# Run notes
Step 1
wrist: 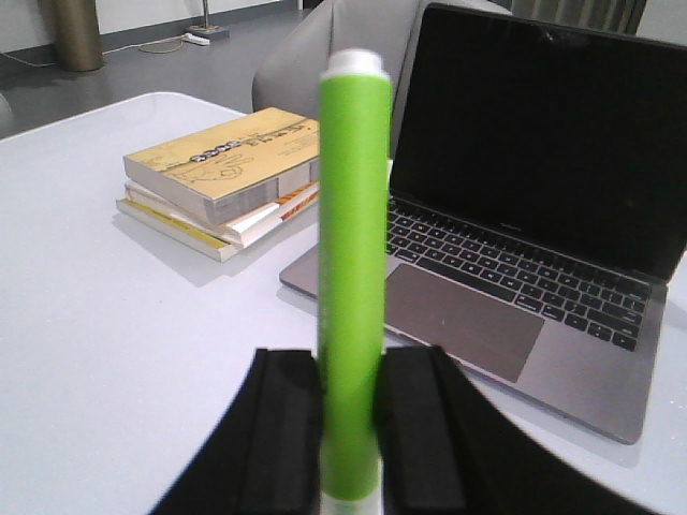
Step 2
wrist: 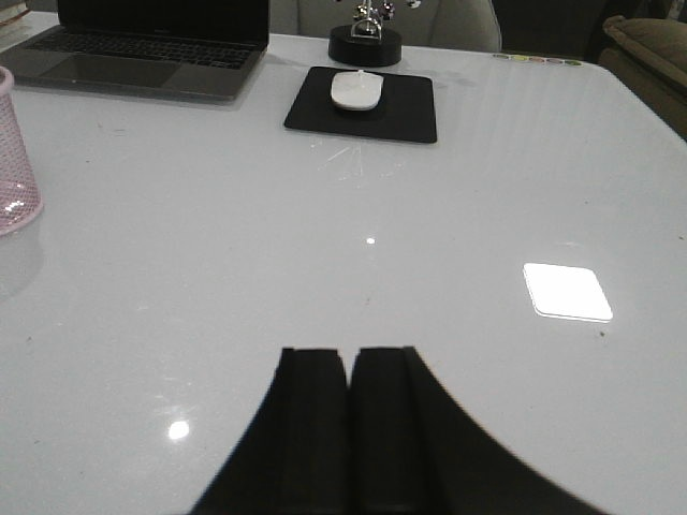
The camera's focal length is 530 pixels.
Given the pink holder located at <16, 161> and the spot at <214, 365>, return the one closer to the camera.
the spot at <214, 365>

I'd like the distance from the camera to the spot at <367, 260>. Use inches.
approximately 15.2 in

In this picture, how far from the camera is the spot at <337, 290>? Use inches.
approximately 14.1 in

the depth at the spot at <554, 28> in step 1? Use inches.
approximately 19.0 in

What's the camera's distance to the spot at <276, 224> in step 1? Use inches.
approximately 21.0 in

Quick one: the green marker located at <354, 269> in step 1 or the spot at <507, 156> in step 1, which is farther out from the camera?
the spot at <507, 156> in step 1

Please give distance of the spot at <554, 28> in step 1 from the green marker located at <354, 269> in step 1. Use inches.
approximately 18.6 in

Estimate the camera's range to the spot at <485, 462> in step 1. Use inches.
approximately 2.9 in

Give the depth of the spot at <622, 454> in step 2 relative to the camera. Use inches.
approximately 10.7 in

